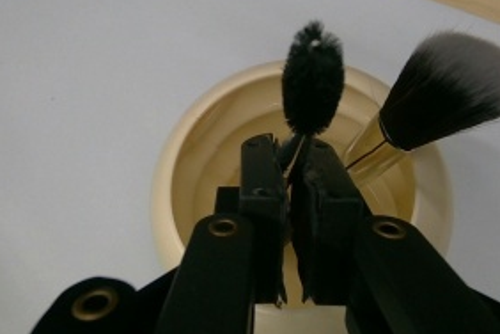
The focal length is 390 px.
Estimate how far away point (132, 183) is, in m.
0.243
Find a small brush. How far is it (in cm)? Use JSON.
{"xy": [460, 87], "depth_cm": 8.4}
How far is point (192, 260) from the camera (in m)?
0.064
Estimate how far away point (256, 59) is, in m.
0.256
